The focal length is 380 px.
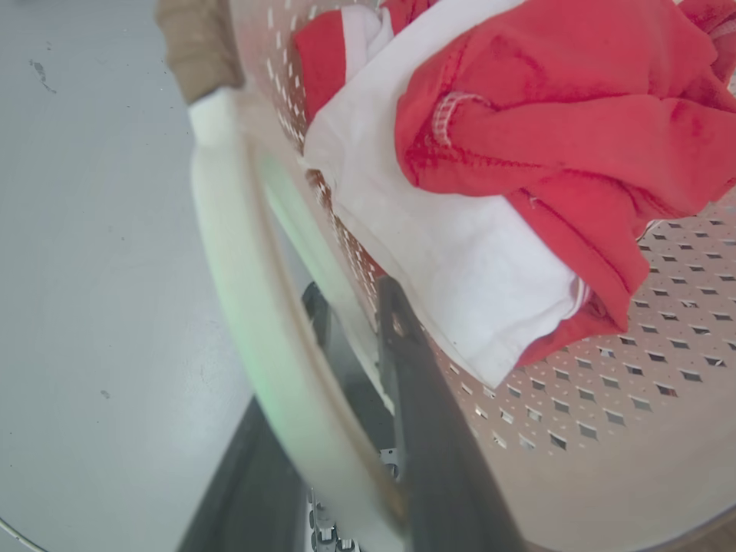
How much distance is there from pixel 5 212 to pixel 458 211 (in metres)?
0.538

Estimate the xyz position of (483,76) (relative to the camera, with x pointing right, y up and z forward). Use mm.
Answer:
(42, 73, 135)

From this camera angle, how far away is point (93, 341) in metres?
0.458

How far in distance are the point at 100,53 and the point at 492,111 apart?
0.487m

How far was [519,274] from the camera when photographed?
16.6 centimetres

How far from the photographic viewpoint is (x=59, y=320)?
1.471ft

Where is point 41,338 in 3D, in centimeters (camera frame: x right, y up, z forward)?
(-40.0, -7.7, 44.8)

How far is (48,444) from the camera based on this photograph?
471 mm

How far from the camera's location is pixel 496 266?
0.541 ft

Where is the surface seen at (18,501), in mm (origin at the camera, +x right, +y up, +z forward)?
(-457, -297, 471)

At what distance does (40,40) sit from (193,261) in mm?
303

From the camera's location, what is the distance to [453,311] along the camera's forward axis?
0.570ft

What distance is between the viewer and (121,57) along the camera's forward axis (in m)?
0.415

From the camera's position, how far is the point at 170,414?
0.488 metres

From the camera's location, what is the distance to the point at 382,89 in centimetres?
15.9

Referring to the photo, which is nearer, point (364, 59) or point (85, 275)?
point (364, 59)

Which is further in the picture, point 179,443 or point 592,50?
point 179,443

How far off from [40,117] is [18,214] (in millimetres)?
117

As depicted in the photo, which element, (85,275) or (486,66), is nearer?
(486,66)

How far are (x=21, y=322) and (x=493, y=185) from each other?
56.3 cm

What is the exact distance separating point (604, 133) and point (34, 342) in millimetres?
601
